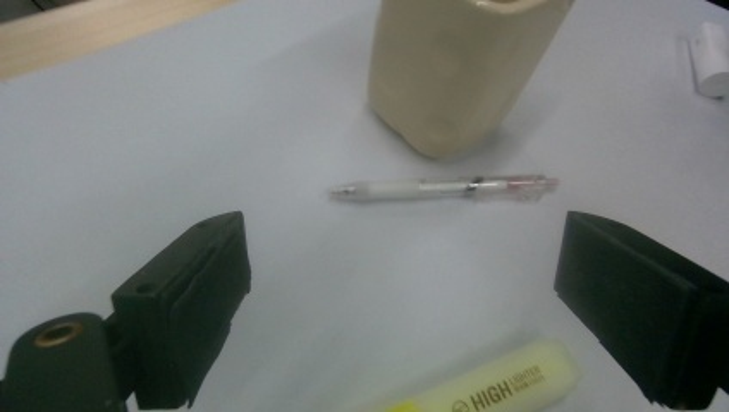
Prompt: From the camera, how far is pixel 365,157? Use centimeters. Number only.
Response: 24.2

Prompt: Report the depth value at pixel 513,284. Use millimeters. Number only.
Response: 208

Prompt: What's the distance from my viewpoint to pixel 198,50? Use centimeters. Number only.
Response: 27.8

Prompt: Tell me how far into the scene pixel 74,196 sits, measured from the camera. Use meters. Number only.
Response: 0.203

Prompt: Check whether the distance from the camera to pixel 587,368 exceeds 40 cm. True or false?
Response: false

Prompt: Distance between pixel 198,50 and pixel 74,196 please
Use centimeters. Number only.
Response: 13.8

